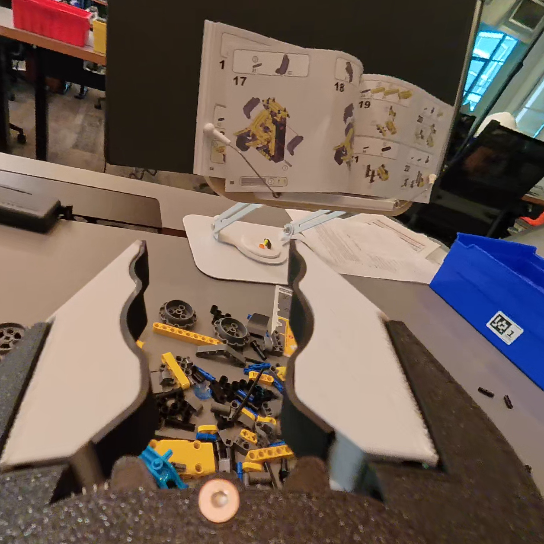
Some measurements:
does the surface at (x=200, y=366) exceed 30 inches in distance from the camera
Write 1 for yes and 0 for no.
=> 0
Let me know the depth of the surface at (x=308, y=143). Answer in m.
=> 0.347 meters.
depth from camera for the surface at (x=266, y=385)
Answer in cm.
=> 32.9 centimeters.
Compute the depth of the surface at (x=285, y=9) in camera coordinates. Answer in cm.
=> 32.5 centimeters.
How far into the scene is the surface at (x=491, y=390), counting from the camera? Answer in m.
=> 0.471 meters.
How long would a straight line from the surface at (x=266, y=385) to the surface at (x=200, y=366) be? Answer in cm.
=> 6.4 centimeters.
